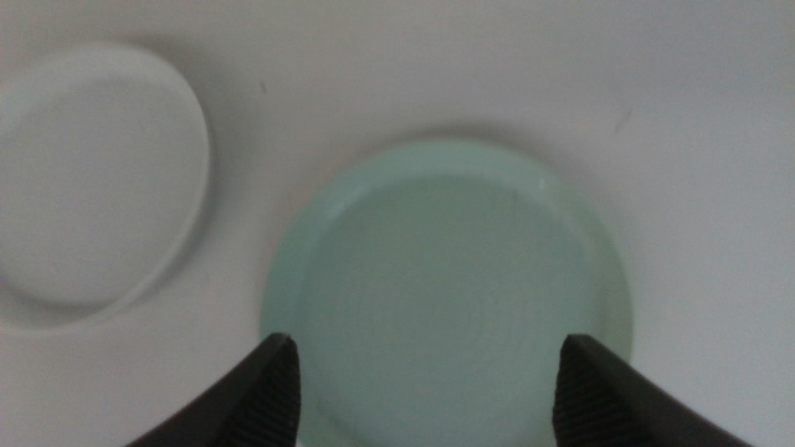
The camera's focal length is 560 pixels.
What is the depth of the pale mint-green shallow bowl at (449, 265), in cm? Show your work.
Real size ≈ 19.1 cm
Edge pixels: (265, 293), (627, 293)
Size in pixels = 627 − 265 = 362 px
Depth = focal length × real size ÷ size in pixels = 560 × 19.1 ÷ 362 = 29.5 cm
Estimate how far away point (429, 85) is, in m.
0.33
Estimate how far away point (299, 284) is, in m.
0.32
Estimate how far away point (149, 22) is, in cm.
38.9
